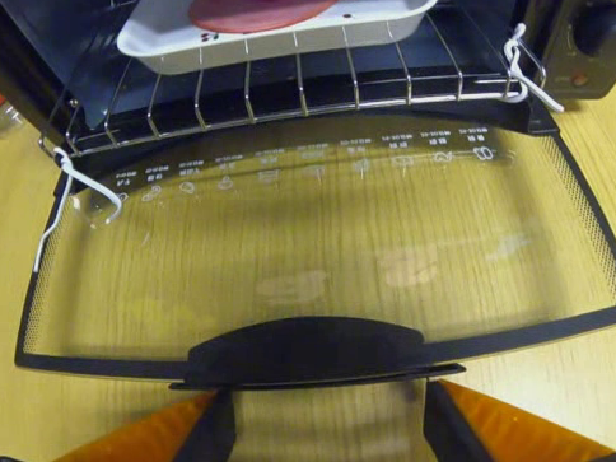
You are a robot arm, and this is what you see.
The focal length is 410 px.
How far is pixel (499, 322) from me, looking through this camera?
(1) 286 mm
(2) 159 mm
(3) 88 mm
2
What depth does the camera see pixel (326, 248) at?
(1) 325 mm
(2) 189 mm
2
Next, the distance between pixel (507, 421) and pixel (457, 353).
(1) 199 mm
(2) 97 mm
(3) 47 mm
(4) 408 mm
3
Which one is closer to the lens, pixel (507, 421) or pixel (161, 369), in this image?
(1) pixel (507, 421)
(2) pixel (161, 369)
1
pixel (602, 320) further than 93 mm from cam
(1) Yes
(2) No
1
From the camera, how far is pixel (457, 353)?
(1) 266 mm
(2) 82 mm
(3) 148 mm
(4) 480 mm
3
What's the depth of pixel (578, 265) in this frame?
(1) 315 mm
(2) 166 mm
2
